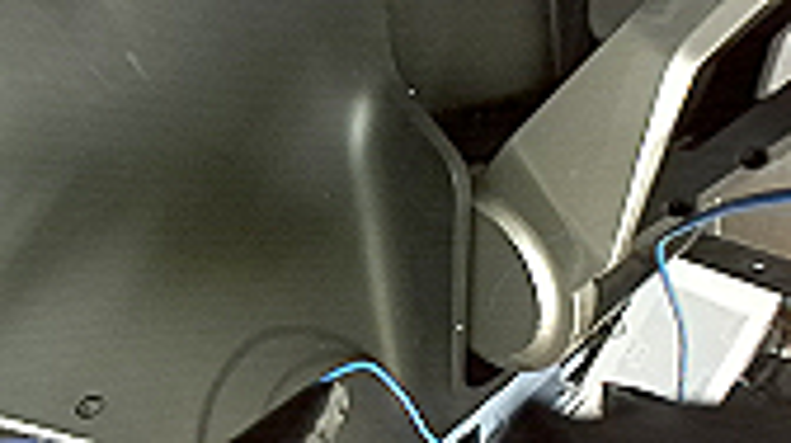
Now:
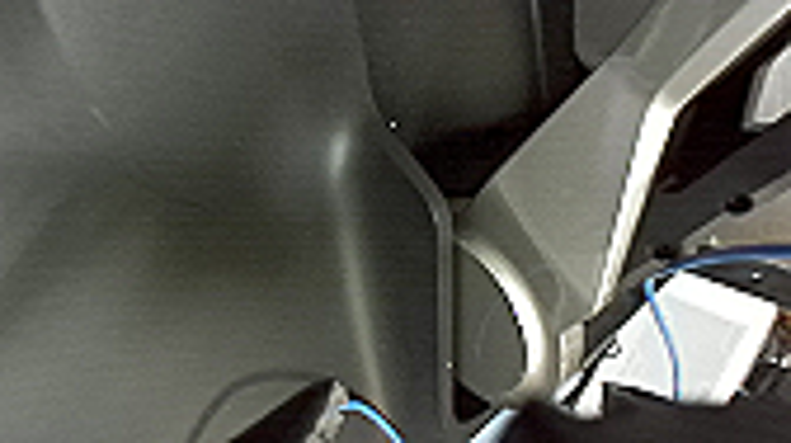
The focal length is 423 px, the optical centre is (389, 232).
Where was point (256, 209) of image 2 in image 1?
[280, 167]
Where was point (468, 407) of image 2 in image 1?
[478, 375]
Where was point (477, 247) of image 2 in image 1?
[495, 209]
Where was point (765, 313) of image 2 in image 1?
[766, 304]
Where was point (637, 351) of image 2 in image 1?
[639, 339]
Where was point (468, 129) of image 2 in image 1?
[482, 103]
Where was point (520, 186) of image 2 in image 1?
[538, 144]
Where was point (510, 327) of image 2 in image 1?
[525, 288]
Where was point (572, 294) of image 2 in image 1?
[585, 251]
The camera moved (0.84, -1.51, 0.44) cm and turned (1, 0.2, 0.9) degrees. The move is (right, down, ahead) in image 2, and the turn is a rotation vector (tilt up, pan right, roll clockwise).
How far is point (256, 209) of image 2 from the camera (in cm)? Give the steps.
Match in image 1: (280, 167)
Lens distortion: small
Corrected for the turn = (280, 167) rotated by (-1, -0.2, -0.9) degrees = (278, 176)
Parallax in y = 176 - 209 = -33 px
Pixels from centre = 176 - 232 = -56 px
Depth = (focal length * move down - pixels from centre * move ahead) / parallax = (423 * (-1.51) - (-56) * 0.44) / (-33) = (-638.73 - (-24.64)) / (-33) = -614.09 / (-33) = 18.6 cm
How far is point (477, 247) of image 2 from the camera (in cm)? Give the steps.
Match in image 1: (495, 209)
Lens distortion: small
Corrected for the turn = (495, 209) rotated by (-1, -0.2, -0.9) degrees = (493, 215)
Parallax in y = 215 - 247 = -32 px
Pixels from centre = 215 - 232 = -17 px
Depth = (focal length * move down - pixels from centre * move ahead) / parallax = (423 * (-1.51) - (-17) * 0.44) / (-32) = (-638.73 - (-7.48)) / (-32) = -631.25 / (-32) = 19.7 cm
